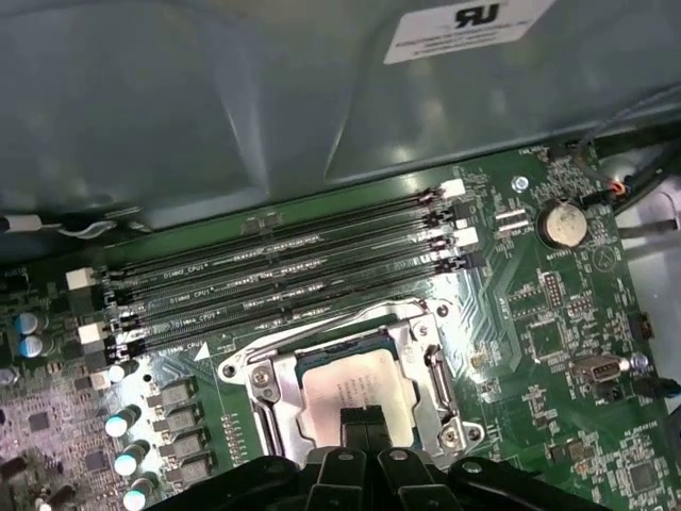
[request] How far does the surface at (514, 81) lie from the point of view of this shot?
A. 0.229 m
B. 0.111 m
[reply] B
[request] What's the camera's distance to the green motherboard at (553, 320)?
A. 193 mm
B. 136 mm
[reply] A
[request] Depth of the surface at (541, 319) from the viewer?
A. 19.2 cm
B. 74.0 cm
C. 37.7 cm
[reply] A
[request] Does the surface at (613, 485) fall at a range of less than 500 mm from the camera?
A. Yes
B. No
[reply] A
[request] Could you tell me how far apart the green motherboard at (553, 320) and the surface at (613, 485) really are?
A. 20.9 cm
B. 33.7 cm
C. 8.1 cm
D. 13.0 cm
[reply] C
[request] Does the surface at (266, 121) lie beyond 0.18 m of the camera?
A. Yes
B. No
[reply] B
